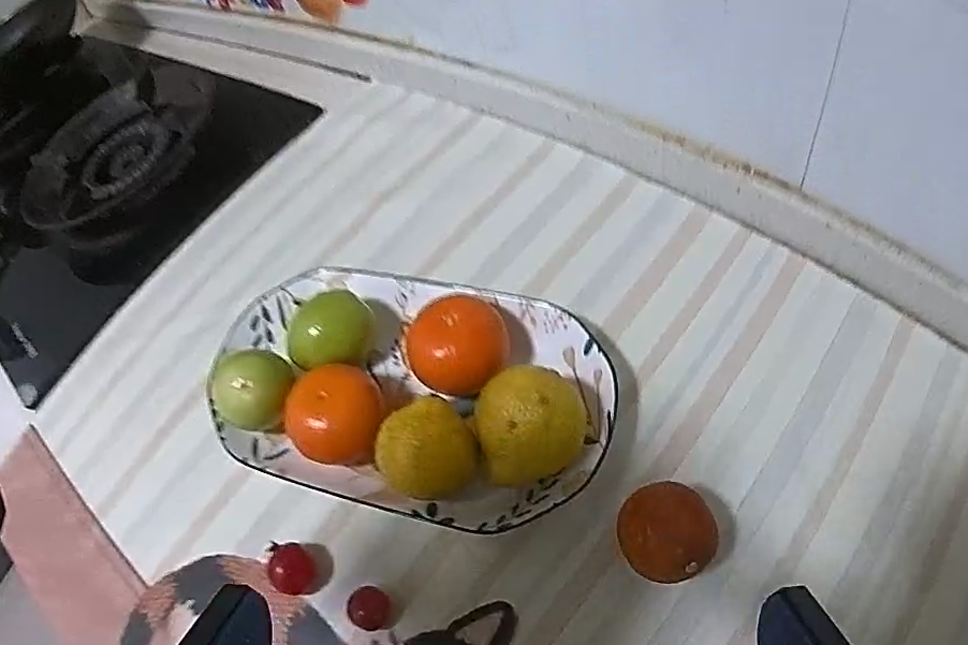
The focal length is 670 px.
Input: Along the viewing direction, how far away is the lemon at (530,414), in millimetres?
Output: 352 millimetres from the camera.
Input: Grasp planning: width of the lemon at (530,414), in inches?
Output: The lemon at (530,414): about 2.4 inches.
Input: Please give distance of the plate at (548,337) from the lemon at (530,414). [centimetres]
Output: Somewhere around 9.4 centimetres.
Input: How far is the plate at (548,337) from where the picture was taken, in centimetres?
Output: 43.0 centimetres, roughly.
